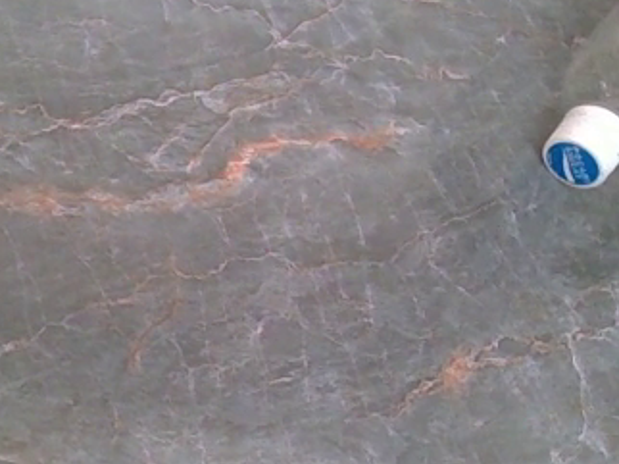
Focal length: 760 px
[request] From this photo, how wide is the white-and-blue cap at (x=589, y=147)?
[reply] 3.1cm.
